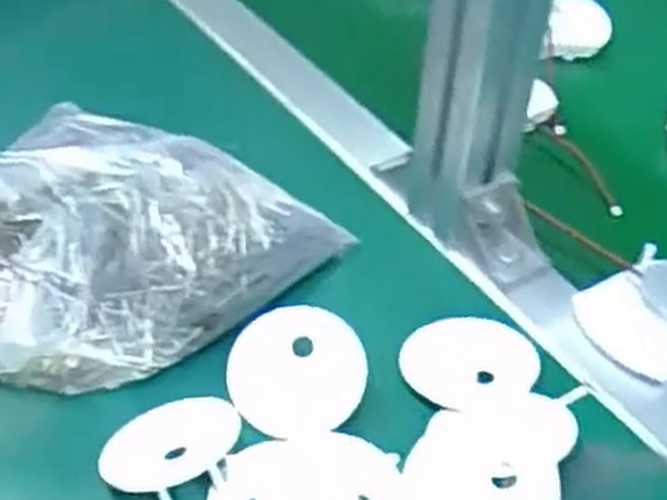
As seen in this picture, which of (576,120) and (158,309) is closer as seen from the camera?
(158,309)

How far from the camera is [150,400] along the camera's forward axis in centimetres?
48.9

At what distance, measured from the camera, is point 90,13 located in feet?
2.56

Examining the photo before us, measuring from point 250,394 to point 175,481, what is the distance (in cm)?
6.8

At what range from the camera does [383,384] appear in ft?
1.62

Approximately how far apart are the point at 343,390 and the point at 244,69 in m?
0.29

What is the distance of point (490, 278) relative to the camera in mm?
546

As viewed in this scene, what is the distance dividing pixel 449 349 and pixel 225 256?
0.12 m

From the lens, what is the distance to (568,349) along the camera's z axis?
513 millimetres

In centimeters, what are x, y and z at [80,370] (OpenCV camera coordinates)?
(-12.0, 5.8, 48.3)

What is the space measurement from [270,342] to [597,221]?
0.22 m

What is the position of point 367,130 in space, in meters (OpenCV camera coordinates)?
(0.021, -0.076, 0.663)

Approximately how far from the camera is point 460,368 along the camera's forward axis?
1.627 feet

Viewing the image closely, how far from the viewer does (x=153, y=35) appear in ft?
2.48

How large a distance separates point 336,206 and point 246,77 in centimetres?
12.2

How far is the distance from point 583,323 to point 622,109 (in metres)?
0.18

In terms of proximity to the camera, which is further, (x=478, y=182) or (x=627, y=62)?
(x=627, y=62)

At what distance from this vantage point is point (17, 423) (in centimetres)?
47.8

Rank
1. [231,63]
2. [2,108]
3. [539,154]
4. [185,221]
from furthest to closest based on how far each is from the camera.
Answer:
[2,108], [231,63], [539,154], [185,221]

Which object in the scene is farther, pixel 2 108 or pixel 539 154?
pixel 2 108

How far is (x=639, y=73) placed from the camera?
25.86 inches

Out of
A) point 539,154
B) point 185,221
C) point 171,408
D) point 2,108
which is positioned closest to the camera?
point 171,408

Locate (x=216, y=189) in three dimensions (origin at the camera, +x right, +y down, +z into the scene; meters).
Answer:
(-0.062, -0.032, 0.542)
